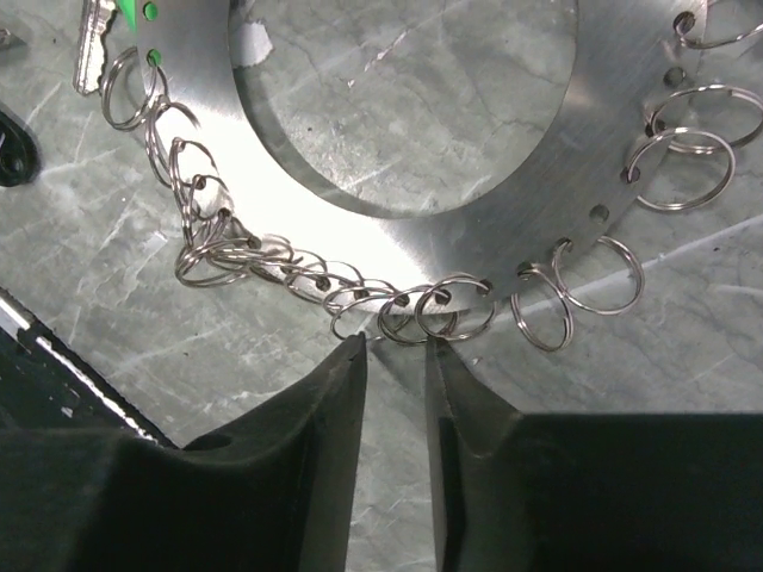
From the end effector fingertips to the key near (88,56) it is 12.4cm.
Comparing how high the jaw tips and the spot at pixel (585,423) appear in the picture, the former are higher.
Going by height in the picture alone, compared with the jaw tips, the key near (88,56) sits higher.
